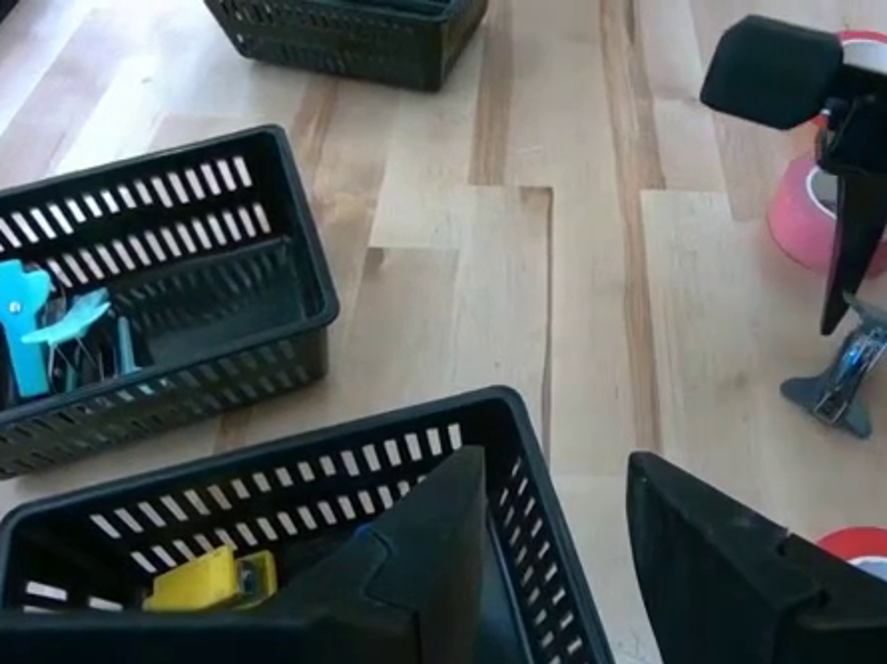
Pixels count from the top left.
Question: In a list sorted by increasing x-coordinate, would an object exactly at the image centre come before or after the pink tape roll seen at x=800, y=216?
Answer: Before.

Question: To centre the pink tape roll seen at x=800, y=216, which direction would be productive to pan, left or right?
Answer: Right.

Question: Nudging the red tape roll seen at x=858, y=545 sideways with fingers on its left side in the camera's view: toward the gripper or away from the gripper?
Answer: Away from the gripper.

